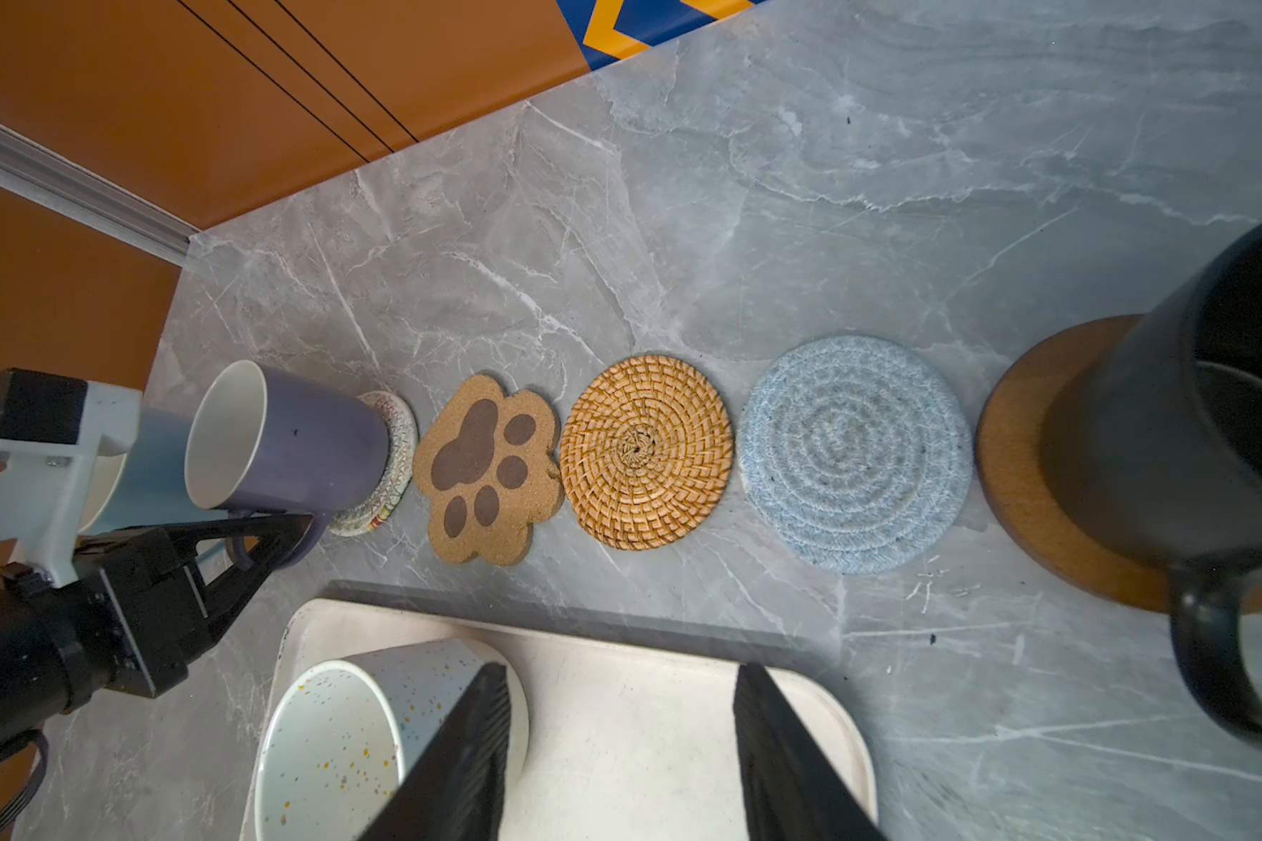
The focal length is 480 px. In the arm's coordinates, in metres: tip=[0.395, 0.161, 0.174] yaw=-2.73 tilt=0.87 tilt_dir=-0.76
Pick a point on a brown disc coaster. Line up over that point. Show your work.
Brown disc coaster: pixel (1032, 518)
Spot straight below the gripper: (762, 621)
Offset right in the picture ~ 0.112 m
Offset up in the picture ~ 0.039 m
Picture right, in the arm's axes = (cos(yaw), sin(yaw)) = (cos(-2.73), sin(-2.73)) = (-0.916, -0.400)
Picture up, in the arm's axes = (-sin(yaw), cos(yaw)) = (0.400, -0.916)
Move = offset right * picture right + offset up * picture up = 0.112 * (-0.916, -0.400) + 0.039 * (0.400, -0.916) = (-0.087, -0.081) m
New position = tip + move = (0.395, 0.161) + (-0.087, -0.081) = (0.308, 0.080) m
Length of the move = sqrt((-0.087)**2 + (-0.081)**2) = 0.119 m
Lined up already (within 0.02 m)? 0.119 >= 0.02, so no
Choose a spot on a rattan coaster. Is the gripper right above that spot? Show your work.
Rattan coaster: pixel (647, 443)
Spot straight below the gripper: (762, 621)
Offset right in the picture ~ -0.055 m
Offset up in the picture ~ 0.088 m
Picture right, in the arm's axes = (cos(yaw), sin(yaw)) = (cos(-2.73), sin(-2.73)) = (-0.916, -0.400)
Picture up, in the arm's axes = (-sin(yaw), cos(yaw)) = (0.400, -0.916)
Move = offset right * picture right + offset up * picture up = -0.055 * (-0.916, -0.400) + 0.088 * (0.400, -0.916) = (0.086, -0.059) m
New position = tip + move = (0.395, 0.161) + (0.086, -0.059) = (0.481, 0.102) m
Length of the move = sqrt(0.086**2 + (-0.059)**2) = 0.104 m
Lined up (within 0.02 m)? 0.104 >= 0.02, so no
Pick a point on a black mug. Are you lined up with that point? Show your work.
Black mug: pixel (1184, 446)
Spot straight below the gripper: (762, 621)
Offset right in the picture ~ 0.121 m
Offset up in the picture ~ 0.047 m
Picture right, in the arm's axes = (cos(yaw), sin(yaw)) = (cos(-2.73), sin(-2.73)) = (-0.916, -0.400)
Picture up, in the arm's axes = (-sin(yaw), cos(yaw)) = (0.400, -0.916)
Move = offset right * picture right + offset up * picture up = 0.121 * (-0.916, -0.400) + 0.047 * (0.400, -0.916) = (-0.092, -0.091) m
New position = tip + move = (0.395, 0.161) + (-0.092, -0.091) = (0.303, 0.070) m
Length of the move = sqrt((-0.092)**2 + (-0.091)**2) = 0.129 m
Lined up (within 0.02 m)? 0.129 >= 0.02, so no
